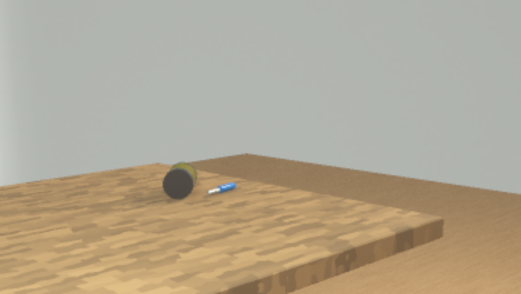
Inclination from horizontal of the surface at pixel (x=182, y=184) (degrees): 90
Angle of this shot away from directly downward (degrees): 82
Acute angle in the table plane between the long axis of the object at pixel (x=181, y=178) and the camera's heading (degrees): 0
